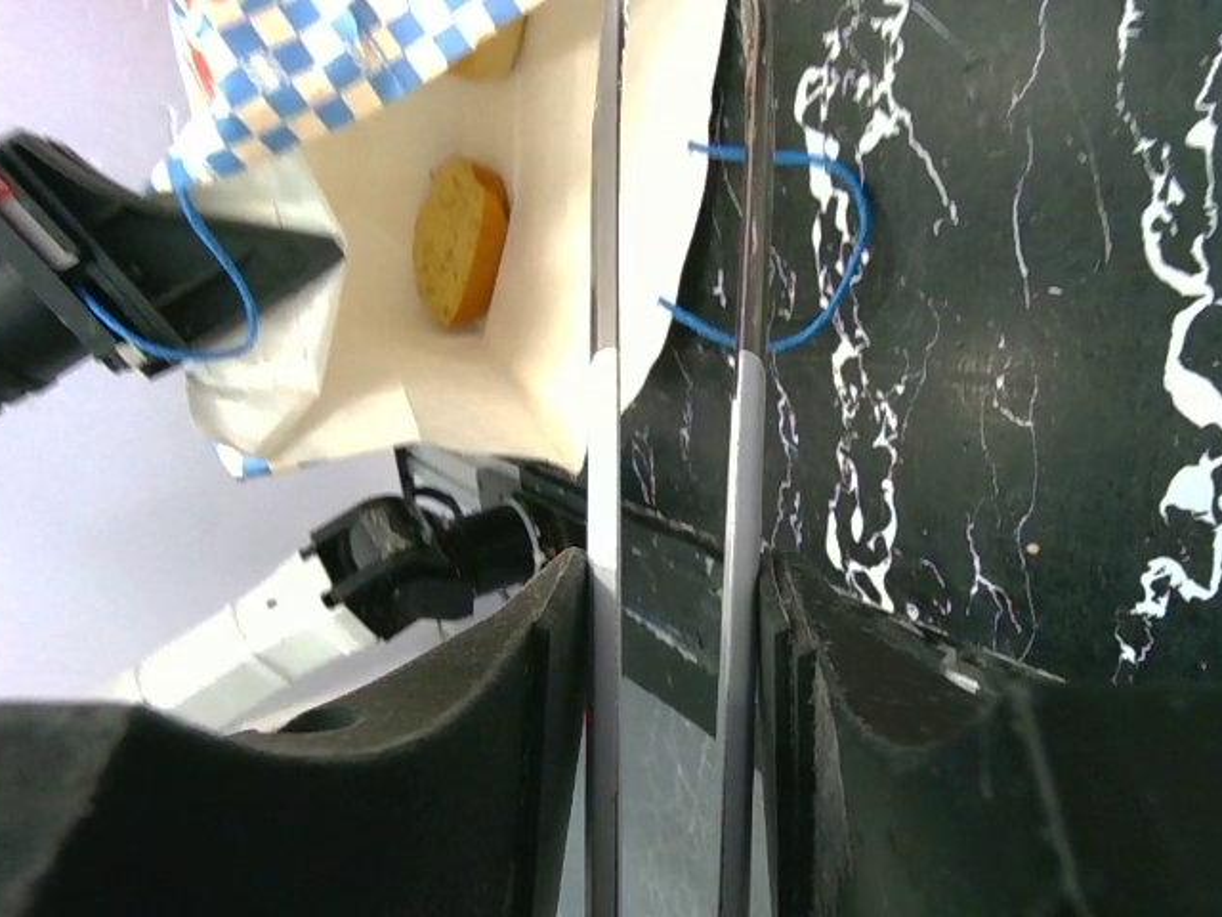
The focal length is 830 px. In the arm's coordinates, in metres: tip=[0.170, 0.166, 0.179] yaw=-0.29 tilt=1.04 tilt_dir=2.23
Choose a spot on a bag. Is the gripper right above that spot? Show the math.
Bag: at (562, 230)
Spot straight below the gripper: (1144, 409)
Offset right in the picture: about -0.313 m
Offset up in the picture: about 0.033 m
Picture right, in the arm's axes = (cos(yaw), sin(yaw)) = (cos(-0.29), sin(-0.29)) = (0.958, -0.286)
Picture up, in the arm's axes = (-sin(yaw), cos(yaw)) = (0.286, 0.958)
Move = offset right * picture right + offset up * picture up = -0.313 * (0.958, -0.286) + 0.033 * (0.286, 0.958) = (-0.290, 0.121) m
Goal = tip + move = (0.170, 0.166) + (-0.290, 0.121) = (-0.120, 0.287) m
Distance to move = sqrt((-0.290)^2 + 0.121^2) = 0.314 m
Lined up (within 0.02 m)? 0.314 >= 0.02, so no
